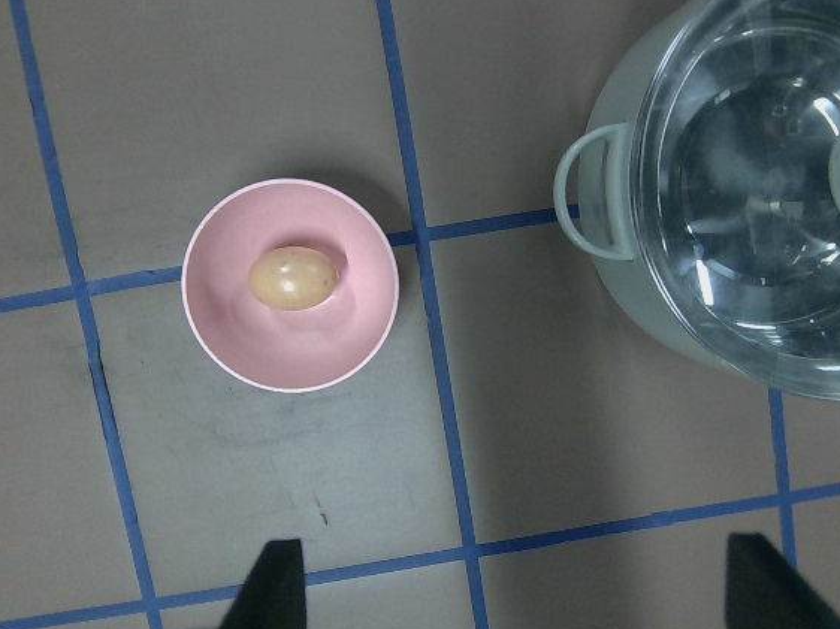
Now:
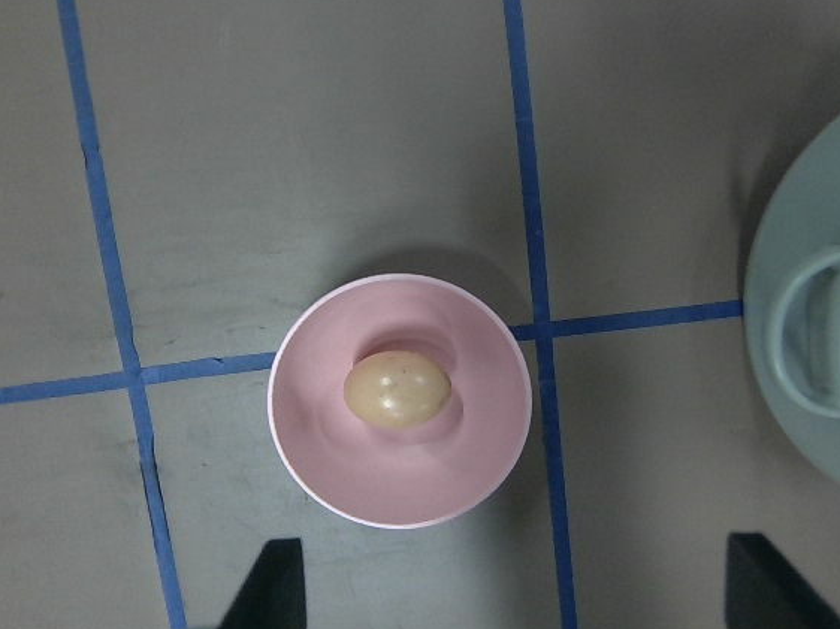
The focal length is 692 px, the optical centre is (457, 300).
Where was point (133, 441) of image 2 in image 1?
[82, 345]
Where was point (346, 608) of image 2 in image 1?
[269, 484]
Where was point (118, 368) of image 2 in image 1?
[67, 282]
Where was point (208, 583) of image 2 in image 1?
[151, 466]
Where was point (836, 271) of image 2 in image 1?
[609, 141]
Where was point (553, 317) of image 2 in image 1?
[429, 224]
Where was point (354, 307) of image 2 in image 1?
[256, 216]
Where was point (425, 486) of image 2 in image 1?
[322, 363]
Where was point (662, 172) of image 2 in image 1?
[510, 97]
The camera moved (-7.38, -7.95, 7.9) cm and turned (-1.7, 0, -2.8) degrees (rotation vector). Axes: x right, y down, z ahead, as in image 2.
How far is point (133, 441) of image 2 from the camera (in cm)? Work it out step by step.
Match in image 1: (82, 345)
Lens distortion: small
Without the rotation = (82, 345) rotated by (1.7, 0, 2.8) degrees = (81, 306)
Parallax in y = 306 - 441 = -135 px
Pixels from centre = 306 - 300 = 6 px
Depth = (focal length × move down - pixels from centre × move ahead) / parallax = (692 × (-7.95) - 6 × 7.9) / (-135) = (-5501.4 - 47.4) / (-135) = -5548.8 / (-135) = 41.1 cm
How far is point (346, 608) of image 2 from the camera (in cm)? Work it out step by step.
Match in image 1: (269, 484)
Lens distortion: small
Without the rotation = (269, 484) rotated by (1.7, 0, 2.8) degrees = (262, 453)
Parallax in y = 453 - 608 = -155 px
Pixels from centre = 453 - 300 = 153 px
Depth = (focal length × move down - pixels from centre × move ahead) / parallax = (692 × (-7.95) - 153 × 7.9) / (-155) = (-5501.4 - 1208.7) / (-155) = -6710.1 / (-155) = 43.3 cm
